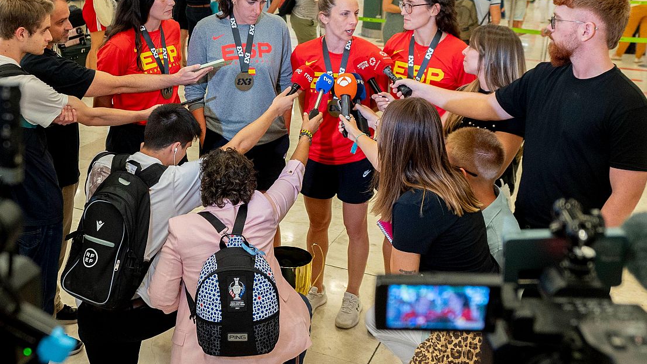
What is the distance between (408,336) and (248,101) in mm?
1745

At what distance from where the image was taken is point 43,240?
2.98 metres

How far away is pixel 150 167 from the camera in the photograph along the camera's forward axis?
271 centimetres

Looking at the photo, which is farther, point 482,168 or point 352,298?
point 352,298

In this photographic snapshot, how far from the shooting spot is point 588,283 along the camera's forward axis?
3.46ft

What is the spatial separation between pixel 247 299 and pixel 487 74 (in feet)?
5.87

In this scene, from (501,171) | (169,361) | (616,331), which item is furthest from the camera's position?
(169,361)

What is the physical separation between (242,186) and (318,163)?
1.16m

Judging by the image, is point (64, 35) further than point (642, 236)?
Yes

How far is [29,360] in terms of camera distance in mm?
1112

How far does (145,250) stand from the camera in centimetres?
267

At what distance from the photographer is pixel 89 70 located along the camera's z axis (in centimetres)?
312

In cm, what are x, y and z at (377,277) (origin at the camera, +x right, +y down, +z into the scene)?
(10, 17, 125)

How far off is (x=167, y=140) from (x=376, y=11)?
8988mm

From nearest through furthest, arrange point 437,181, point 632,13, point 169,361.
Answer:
point 437,181 < point 169,361 < point 632,13

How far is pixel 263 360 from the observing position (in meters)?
2.57

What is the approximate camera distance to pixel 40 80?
2.83m

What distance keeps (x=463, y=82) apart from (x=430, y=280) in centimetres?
283

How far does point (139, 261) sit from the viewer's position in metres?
2.59

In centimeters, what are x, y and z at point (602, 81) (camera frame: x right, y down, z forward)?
(100, -36, 249)

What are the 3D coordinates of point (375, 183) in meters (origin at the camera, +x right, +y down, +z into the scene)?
(0.24, 0.01, 3.19)

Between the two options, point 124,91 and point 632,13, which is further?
point 632,13

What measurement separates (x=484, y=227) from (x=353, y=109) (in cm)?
126
